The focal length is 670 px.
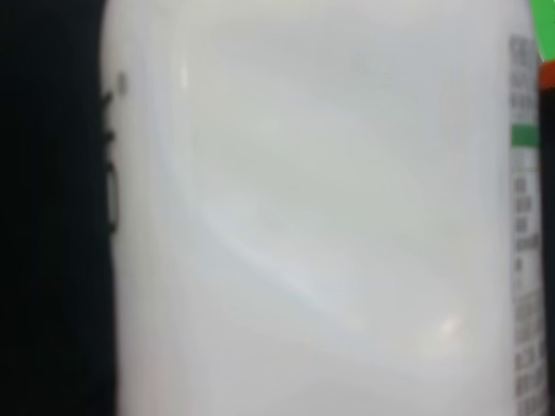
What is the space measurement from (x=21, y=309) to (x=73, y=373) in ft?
0.127

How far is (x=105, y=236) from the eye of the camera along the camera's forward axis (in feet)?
1.090

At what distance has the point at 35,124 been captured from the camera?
341 millimetres

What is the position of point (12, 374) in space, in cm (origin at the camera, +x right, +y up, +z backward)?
(-12.0, -7.6, -31.6)

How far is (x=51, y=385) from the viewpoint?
31.7 cm

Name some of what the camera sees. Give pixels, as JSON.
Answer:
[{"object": "bottle", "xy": [311, 212]}]

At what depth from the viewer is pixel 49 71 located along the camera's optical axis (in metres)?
0.347

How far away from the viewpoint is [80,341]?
1.054 ft

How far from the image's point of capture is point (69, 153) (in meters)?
0.339

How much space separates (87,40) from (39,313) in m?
0.140

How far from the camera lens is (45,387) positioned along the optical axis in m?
0.316

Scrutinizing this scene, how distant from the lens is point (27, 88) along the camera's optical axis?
13.54 inches

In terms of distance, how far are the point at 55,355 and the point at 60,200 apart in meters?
0.074

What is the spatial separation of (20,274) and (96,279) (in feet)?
0.114

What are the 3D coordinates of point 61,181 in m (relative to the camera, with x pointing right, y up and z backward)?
(-0.106, 0.013, -0.336)
